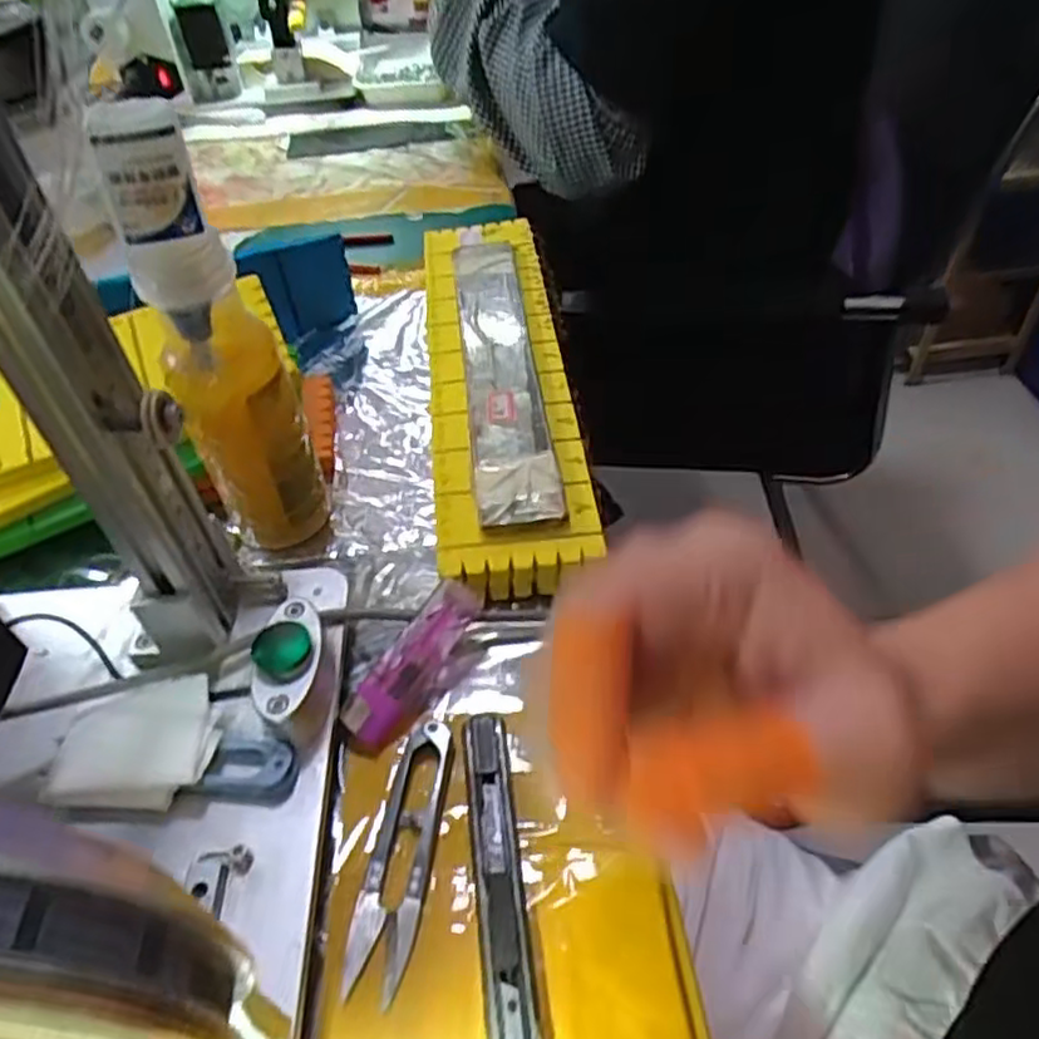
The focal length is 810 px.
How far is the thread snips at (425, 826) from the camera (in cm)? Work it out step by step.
Edges: (420, 724), (350, 996)
Real size ≈ 10.7 cm
Size in pixels = √((420 − 350)² + (996 − 724)²) = 281 px
Distance = focal length × real size / size in pixels = 810 × 10.7 / 281 = 30.8 cm
